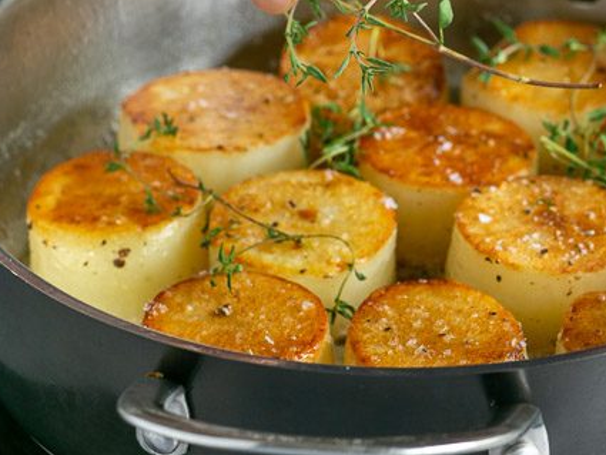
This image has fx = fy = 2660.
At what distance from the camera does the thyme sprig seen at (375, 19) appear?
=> approx. 71 cm
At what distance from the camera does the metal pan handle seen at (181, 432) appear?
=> approx. 61 cm
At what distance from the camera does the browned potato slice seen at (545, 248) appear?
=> approx. 73 cm
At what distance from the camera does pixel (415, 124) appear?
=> approx. 81 cm
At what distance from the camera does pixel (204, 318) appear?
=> approx. 69 cm
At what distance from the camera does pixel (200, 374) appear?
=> approx. 63 cm
